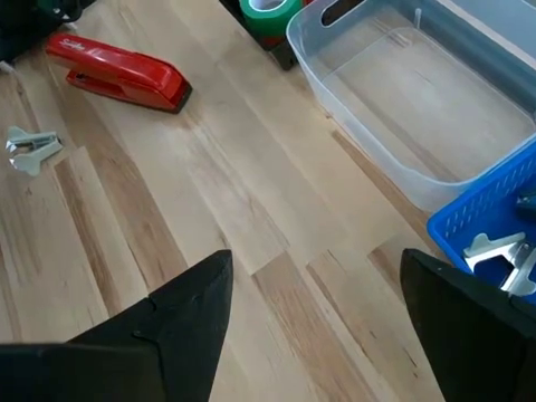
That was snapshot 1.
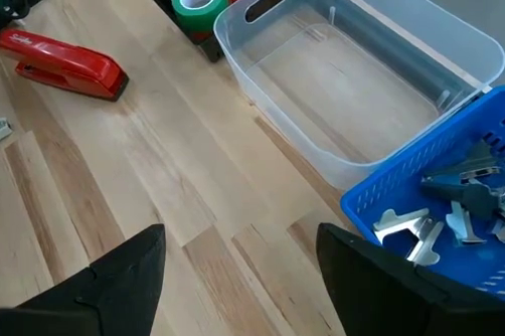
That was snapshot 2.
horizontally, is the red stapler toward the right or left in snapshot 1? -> Left
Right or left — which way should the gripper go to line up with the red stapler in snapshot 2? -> Left
